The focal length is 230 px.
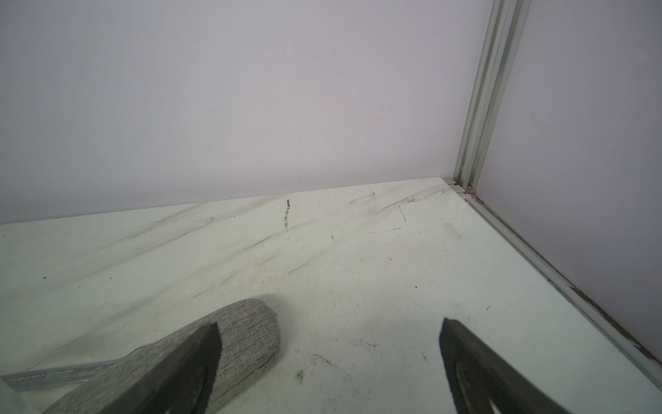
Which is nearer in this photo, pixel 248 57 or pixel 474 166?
pixel 248 57

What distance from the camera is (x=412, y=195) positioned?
15.04 inches

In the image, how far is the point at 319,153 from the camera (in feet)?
1.324

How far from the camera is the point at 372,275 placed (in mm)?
259

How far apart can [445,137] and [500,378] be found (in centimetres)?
41.2

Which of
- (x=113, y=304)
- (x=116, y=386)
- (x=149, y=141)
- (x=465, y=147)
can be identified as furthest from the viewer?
(x=465, y=147)

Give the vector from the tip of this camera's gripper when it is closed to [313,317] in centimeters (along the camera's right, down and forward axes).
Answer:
(-1.2, 5.4, 12.9)

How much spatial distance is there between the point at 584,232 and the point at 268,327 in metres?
0.351

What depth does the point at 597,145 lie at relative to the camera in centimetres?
24.2

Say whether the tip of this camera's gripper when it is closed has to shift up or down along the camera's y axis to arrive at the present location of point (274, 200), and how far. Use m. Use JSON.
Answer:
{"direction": "up", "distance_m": 0.050}

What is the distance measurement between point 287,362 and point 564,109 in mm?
388

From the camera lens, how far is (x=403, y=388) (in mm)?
174

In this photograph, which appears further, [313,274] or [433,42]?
[433,42]

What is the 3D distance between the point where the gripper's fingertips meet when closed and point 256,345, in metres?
0.110

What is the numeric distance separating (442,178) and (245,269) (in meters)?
0.380

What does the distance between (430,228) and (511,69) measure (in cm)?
24.0

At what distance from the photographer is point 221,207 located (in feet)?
1.274

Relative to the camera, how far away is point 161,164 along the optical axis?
388mm

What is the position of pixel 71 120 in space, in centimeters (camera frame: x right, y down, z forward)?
(-38.2, -11.2, 34.7)

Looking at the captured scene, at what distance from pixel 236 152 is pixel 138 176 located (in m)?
0.174

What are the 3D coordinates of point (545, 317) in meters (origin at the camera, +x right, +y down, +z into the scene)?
(0.199, 0.099, 0.211)

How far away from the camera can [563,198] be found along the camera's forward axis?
0.916 ft

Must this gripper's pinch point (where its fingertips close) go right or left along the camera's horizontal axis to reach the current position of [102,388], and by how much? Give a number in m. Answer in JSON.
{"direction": "left", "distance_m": 0.145}

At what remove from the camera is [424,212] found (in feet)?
1.136

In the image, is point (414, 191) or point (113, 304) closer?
point (113, 304)

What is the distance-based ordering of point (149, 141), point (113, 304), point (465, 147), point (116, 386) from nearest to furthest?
1. point (116, 386)
2. point (113, 304)
3. point (149, 141)
4. point (465, 147)

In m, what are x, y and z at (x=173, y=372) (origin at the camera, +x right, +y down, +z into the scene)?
(-0.045, 0.048, 0.069)
